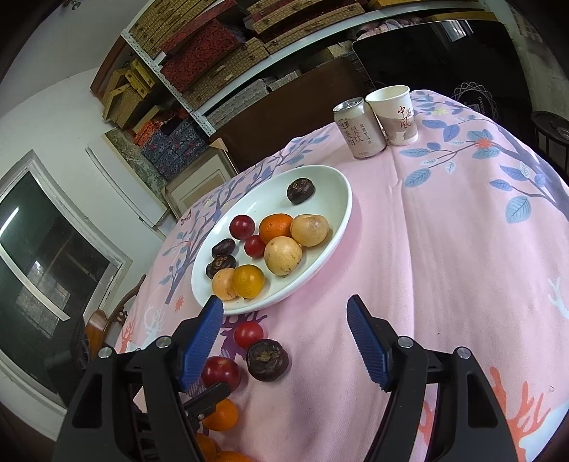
> Need depth of the dark red plum located at column 221, row 371 from the camera. I need it in centimeters.
Its depth is about 16.7cm.
> How far away does the small red fruit located at column 248, row 334 sit from the point where this was shot? I need it in centimeters.
Looks like 19.5cm.
> The dark fruit located at column 267, row 360 nearer to the lens than the paper cup located at column 395, row 114?
yes
> Guess how far the drink can located at column 360, row 129 is from the lens. I need it in centimeters.
The depth is 28.4cm.
> Which one is more distant from the lens: the spot at column 240, row 228 or the orange fruit located at column 221, row 415?
The spot at column 240, row 228 sits farther back.
> Which is further off, the spot at column 371, row 240 or the spot at column 238, row 130?
It's the spot at column 238, row 130.
> Could you check which is nearer to the camera, the spot at column 264, row 194 or the spot at column 370, row 75?
Looks like the spot at column 264, row 194.
> Given the spot at column 178, row 157 and the spot at column 387, row 307, return the one farther from the camera.
That's the spot at column 178, row 157.
